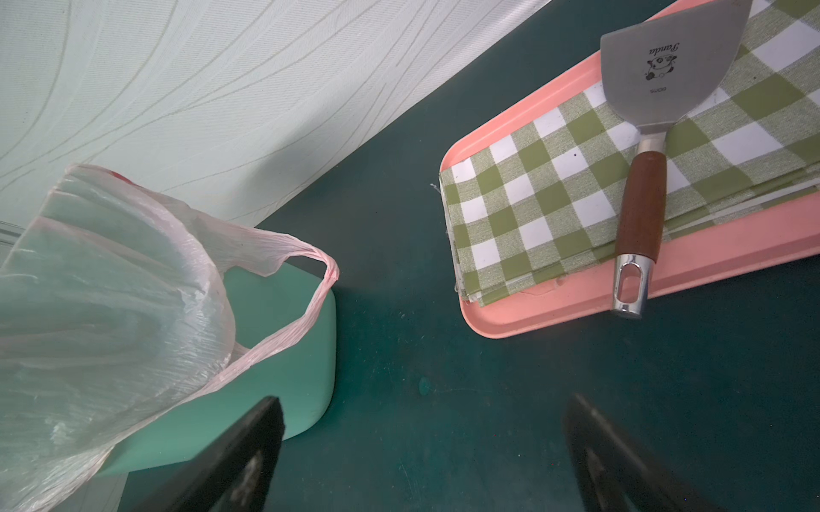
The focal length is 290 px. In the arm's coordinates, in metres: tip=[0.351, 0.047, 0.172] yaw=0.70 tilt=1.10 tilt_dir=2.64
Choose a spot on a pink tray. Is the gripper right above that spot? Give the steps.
Pink tray: at (730, 258)
Going straight down, the gripper lands at: (547, 421)
Gap right in the image ≈ 0.127 m
Gap up in the image ≈ 0.080 m
Image right, in the arm's axes = (cos(yaw), sin(yaw)) = (cos(0.70), sin(0.70)) = (0.765, 0.644)
Image up, in the arm's axes = (-sin(yaw), cos(yaw)) = (-0.644, 0.765)
Move = gap right × image right + gap up × image up = 0.127 × (0.765, 0.644) + 0.080 × (-0.644, 0.765) = (0.046, 0.143) m
Goal = tip + move = (0.351, 0.047) + (0.046, 0.143) = (0.397, 0.190) m
Length of the move = √(0.046² + 0.143²) = 0.150 m
Lined up (within 0.02 m)? 0.150 ≥ 0.02, so no
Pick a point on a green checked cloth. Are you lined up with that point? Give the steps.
Green checked cloth: at (531, 196)
Going straight down, the gripper lands at: (547, 421)
Gap right in the image ≈ 0.024 m, after correcting for the viewing angle (in raw pixels, the point is left of the landing spot)
Gap up in the image ≈ 0.172 m
Image right, in the arm's axes = (cos(yaw), sin(yaw)) = (cos(0.70), sin(0.70)) = (0.765, 0.644)
Image up, in the arm's axes = (-sin(yaw), cos(yaw)) = (-0.644, 0.765)
Move = gap right × image right + gap up × image up = 0.024 × (0.765, 0.644) + 0.172 × (-0.644, 0.765) = (-0.092, 0.147) m
Goal = tip + move = (0.351, 0.047) + (-0.092, 0.147) = (0.259, 0.194) m
Length of the move = √((-0.092)² + 0.147²) = 0.173 m
Lined up (within 0.02 m)? 0.173 ≥ 0.02, so no
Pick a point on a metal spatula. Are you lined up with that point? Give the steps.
Metal spatula: at (667, 59)
Going straight down, the gripper lands at: (547, 421)
Gap right in the image ≈ 0.146 m
Gap up in the image ≈ 0.233 m
Image right, in the arm's axes = (cos(yaw), sin(yaw)) = (cos(0.70), sin(0.70)) = (0.765, 0.644)
Image up, in the arm's axes = (-sin(yaw), cos(yaw)) = (-0.644, 0.765)
Move = gap right × image right + gap up × image up = 0.146 × (0.765, 0.644) + 0.233 × (-0.644, 0.765) = (-0.038, 0.272) m
Goal = tip + move = (0.351, 0.047) + (-0.038, 0.272) = (0.313, 0.319) m
Length of the move = √((-0.038)² + 0.272²) = 0.275 m
Lined up (within 0.02 m)? 0.275 ≥ 0.02, so no
